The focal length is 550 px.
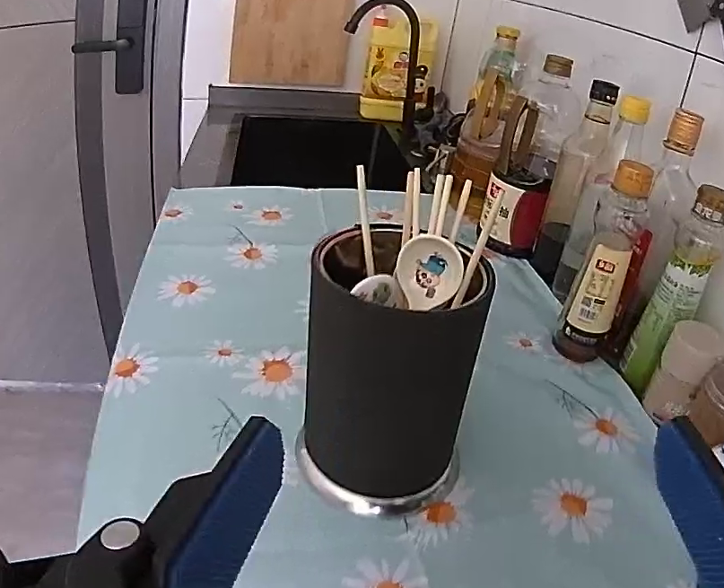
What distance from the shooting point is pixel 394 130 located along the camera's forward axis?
1.132 metres

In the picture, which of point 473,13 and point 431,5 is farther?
point 431,5

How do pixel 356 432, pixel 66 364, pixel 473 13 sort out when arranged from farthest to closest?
pixel 66 364
pixel 473 13
pixel 356 432

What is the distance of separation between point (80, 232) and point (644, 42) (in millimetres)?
1323

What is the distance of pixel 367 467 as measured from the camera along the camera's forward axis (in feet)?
1.126

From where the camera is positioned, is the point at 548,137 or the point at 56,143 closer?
the point at 548,137

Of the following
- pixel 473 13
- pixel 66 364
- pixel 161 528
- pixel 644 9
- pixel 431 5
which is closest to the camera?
pixel 161 528

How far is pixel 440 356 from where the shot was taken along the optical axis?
0.975 ft

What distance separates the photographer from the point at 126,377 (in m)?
0.445

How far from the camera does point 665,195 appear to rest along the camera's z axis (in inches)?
17.39

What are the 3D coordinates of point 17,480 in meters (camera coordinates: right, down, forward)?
(-0.992, 0.510, 1.274)

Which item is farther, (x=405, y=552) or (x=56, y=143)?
(x=56, y=143)

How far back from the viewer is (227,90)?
1147 millimetres

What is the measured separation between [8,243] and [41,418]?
1.754 ft

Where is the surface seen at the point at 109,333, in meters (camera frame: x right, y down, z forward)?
(-0.740, 0.115, 1.489)

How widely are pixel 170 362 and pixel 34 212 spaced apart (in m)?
1.083

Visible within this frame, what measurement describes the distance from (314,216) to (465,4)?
68.4 centimetres

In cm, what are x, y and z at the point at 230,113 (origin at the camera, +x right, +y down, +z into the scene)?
(-29.5, -38.0, 113.1)

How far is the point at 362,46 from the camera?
1.150m

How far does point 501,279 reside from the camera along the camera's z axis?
2.117 feet

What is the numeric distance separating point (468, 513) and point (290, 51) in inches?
41.15

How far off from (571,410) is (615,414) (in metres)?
0.045

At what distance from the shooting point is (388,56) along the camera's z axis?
111.4 cm
